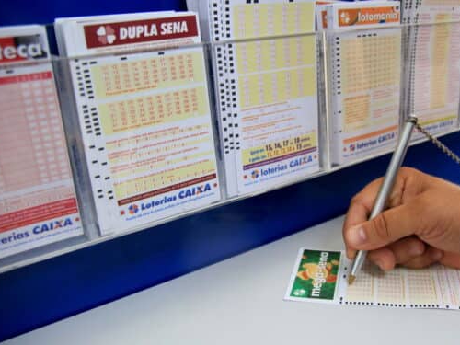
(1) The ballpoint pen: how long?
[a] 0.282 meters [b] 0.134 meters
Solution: b
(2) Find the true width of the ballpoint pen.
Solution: 0.009 meters
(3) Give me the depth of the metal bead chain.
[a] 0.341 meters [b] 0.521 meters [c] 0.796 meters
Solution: b
